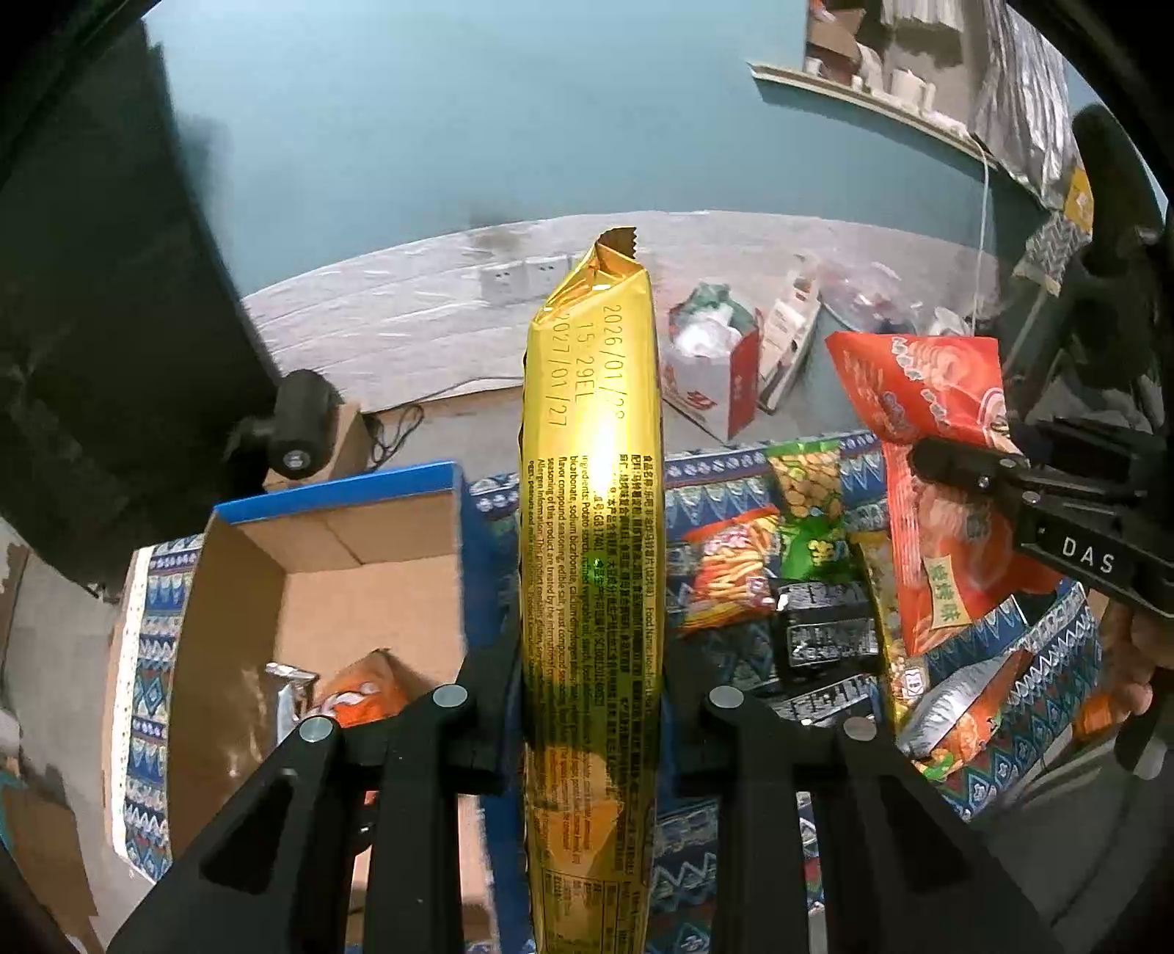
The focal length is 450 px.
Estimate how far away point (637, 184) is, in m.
0.659
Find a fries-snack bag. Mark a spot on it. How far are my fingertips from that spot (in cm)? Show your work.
Where the fingertips would meet: pixel (583, 612), depth ≈ 13.1 cm
Fries-snack bag: pixel (593, 481), depth ≈ 9.3 cm
Ahead = object depth - fingertip depth = 9.3 - 13.1 = -3.8 cm
Right of the fingertips ≈ 0.2 cm
Down from the fingertips ≈ -3.7 cm
Distance = √(ahead² + right² + down²) = √((-3.8)² + 0.2² + (-3.7)²) = 5.3 cm
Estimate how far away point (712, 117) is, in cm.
55.4
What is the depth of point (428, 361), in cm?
89.5
